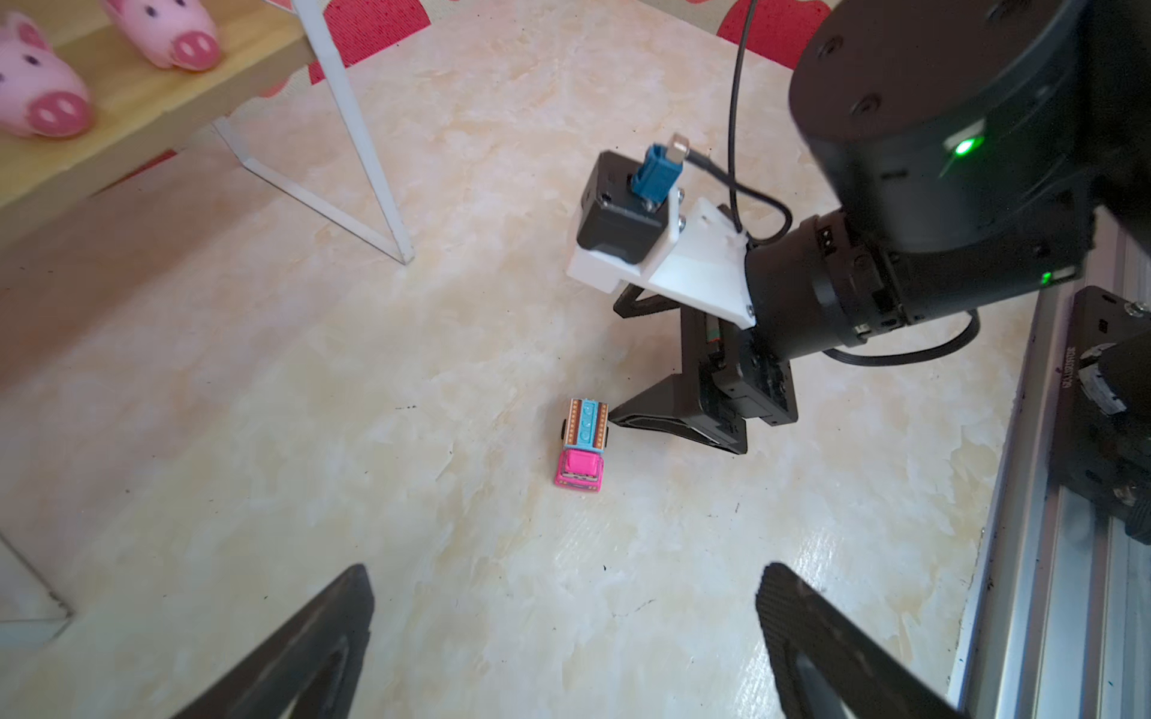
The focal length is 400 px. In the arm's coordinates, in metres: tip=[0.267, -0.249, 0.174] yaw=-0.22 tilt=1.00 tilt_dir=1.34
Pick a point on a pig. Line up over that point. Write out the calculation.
Pig: at (169, 28)
Going straight down, the gripper lands at: (559, 596)
Offset right in the picture ≈ -0.158 m
Offset up in the picture ≈ 0.186 m
Picture right, in the arm's axes = (cos(yaw), sin(yaw)) = (cos(-0.22), sin(-0.22)) = (0.976, -0.218)
Picture up, in the arm's axes = (-sin(yaw), cos(yaw)) = (0.218, 0.976)
Move = offset right × picture right + offset up × picture up = -0.158 × (0.976, -0.218) + 0.186 × (0.218, 0.976) = (-0.114, 0.216) m
New position = tip + move = (0.267, -0.249) + (-0.114, 0.216) = (0.153, -0.033) m
Distance to move = √((-0.114)² + 0.216²) = 0.244 m
Lined up to begin with (within 0.02 m)? 0.244 ≥ 0.02, so no
